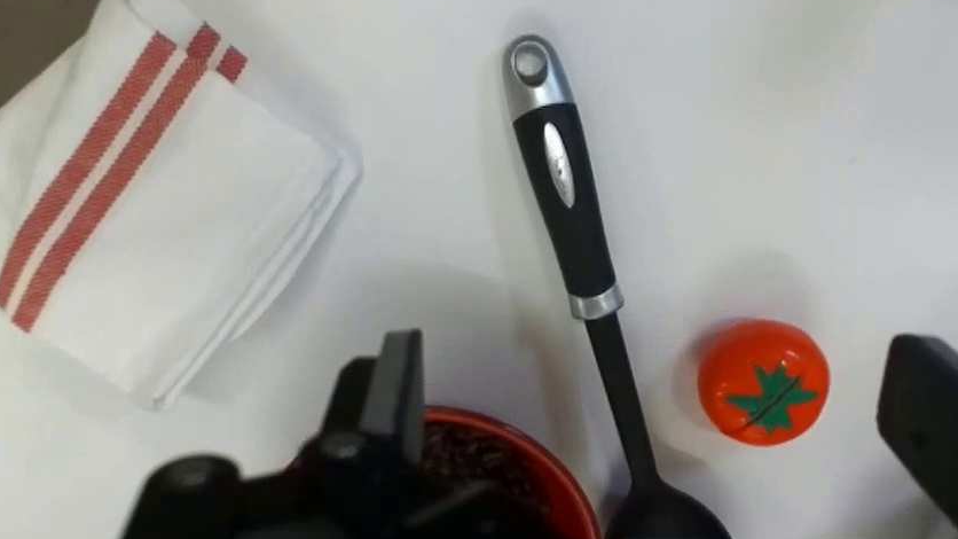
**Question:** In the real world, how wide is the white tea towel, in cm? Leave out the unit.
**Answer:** 15.2

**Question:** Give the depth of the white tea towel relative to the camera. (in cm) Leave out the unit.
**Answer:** 36.7

